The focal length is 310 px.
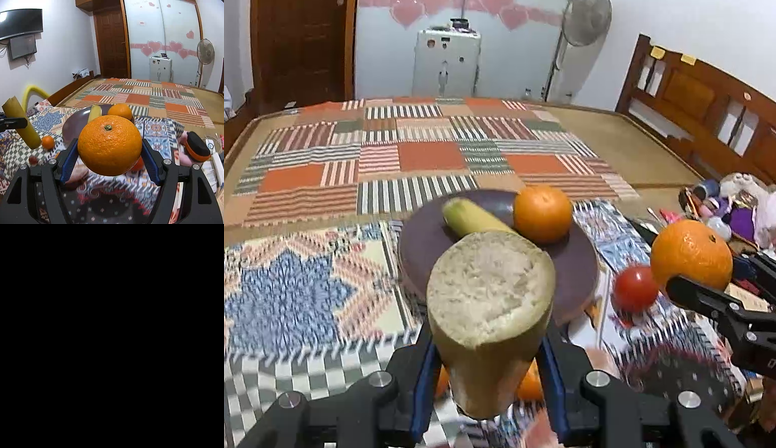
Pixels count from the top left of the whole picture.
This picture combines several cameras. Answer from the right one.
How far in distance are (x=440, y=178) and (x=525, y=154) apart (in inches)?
12.34

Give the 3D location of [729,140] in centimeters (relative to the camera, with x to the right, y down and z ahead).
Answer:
(103.7, -39.5, 107.9)

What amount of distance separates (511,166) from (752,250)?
2.586ft

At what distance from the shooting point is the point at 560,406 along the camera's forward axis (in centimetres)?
6.9

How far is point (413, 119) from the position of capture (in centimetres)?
104.3

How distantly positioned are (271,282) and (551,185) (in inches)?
28.18

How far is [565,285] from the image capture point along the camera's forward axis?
0.287 meters

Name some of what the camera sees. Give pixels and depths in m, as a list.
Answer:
- orange (542, 212): 0.307 m
- brown plate (575, 269): 0.301 m
- peeled pomelo segment (540, 442): 0.170 m
- tomato (635, 288): 0.268 m

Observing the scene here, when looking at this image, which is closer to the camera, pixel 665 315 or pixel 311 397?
pixel 311 397

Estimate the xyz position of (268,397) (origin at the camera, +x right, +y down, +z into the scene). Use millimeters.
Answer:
(-165, 122, 147)

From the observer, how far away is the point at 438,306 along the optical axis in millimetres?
78

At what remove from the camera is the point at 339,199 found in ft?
2.087

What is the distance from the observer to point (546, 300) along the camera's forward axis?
7.8 centimetres

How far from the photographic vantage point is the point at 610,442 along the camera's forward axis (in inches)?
2.06

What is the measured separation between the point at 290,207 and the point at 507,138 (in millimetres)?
708

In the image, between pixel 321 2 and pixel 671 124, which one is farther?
pixel 321 2

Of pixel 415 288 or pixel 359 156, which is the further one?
pixel 359 156

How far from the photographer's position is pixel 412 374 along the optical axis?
79 millimetres
